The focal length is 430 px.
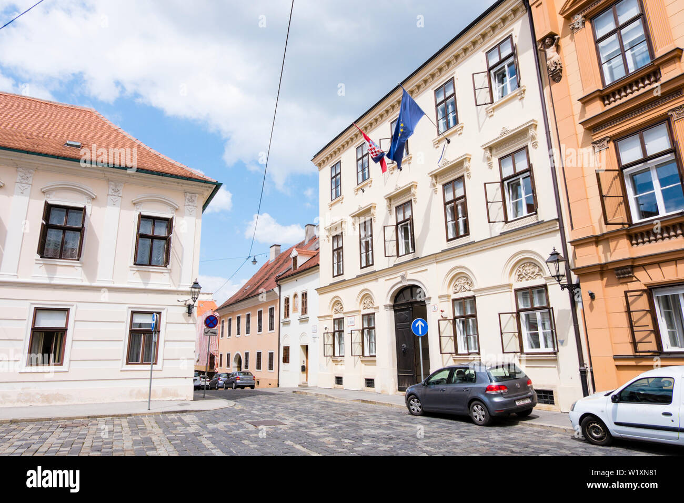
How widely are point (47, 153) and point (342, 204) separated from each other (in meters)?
14.1

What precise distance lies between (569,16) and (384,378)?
15.4 metres

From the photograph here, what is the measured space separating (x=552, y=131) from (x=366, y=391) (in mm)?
13922

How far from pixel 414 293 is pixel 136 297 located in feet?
37.2

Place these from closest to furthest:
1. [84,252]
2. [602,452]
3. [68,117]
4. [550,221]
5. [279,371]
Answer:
[602,452] < [550,221] < [84,252] < [68,117] < [279,371]

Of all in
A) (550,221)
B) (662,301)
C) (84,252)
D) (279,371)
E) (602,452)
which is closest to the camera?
(602,452)

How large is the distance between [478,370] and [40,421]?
11.9 metres

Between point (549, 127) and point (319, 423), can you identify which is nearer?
point (319, 423)

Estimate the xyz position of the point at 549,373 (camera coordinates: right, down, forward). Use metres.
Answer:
(6.21, 3.67, 12.85)

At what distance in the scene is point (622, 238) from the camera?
11156 millimetres

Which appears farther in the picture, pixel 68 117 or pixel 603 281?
pixel 68 117

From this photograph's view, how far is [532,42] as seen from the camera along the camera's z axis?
14.4 meters

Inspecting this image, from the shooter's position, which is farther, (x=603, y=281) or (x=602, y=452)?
(x=603, y=281)

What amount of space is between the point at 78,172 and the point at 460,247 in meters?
14.8

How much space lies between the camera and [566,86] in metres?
13.2

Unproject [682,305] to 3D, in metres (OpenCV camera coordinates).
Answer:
(8.05, 1.28, 10.13)

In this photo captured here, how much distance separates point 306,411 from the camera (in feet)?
46.2

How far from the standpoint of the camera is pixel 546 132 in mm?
13617

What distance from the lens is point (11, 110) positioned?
59.6ft

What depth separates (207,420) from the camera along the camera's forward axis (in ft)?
38.2

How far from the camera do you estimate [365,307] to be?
857 inches

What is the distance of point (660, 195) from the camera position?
10773 millimetres

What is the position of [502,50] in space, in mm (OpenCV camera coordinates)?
(5904, -7392, 15742)
